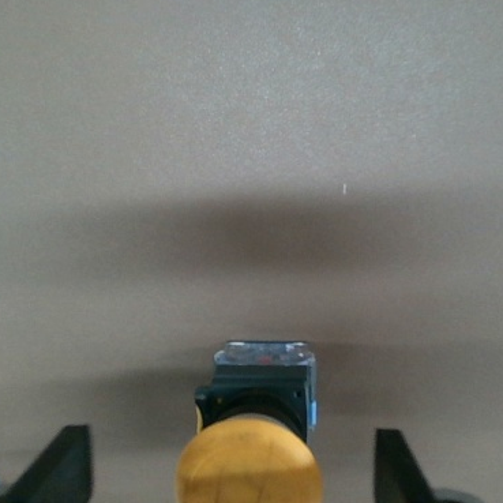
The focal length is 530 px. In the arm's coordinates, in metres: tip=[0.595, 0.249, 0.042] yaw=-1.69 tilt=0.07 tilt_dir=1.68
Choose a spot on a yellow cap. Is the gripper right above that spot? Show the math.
Yellow cap: pixel (248, 476)
Where the gripper would land: (237, 446)
Gap right in the image ~ 0.006 m
Gap up in the image ~ 0.007 m, after correcting for the viewing angle (in raw pixels, the point is below the landing spot)
Image right, in the arm's axes = (cos(yaw), sin(yaw)) = (cos(-1.69), sin(-1.69)) = (-0.119, -0.993)
Image up, in the arm's axes = (-sin(yaw), cos(yaw)) = (0.993, -0.119)
Move = gap right * image right + gap up * image up = 0.006 * (-0.119, -0.993) + 0.007 * (0.993, -0.119) = (0.006, -0.007) m
New position = tip + move = (0.595, 0.249) + (0.006, -0.007) = (0.601, 0.242) m
Distance to move = sqrt(0.006**2 + (-0.007)**2) = 0.009 m
Lined up (within 0.02 m)? 0.009 < 0.02, so yes
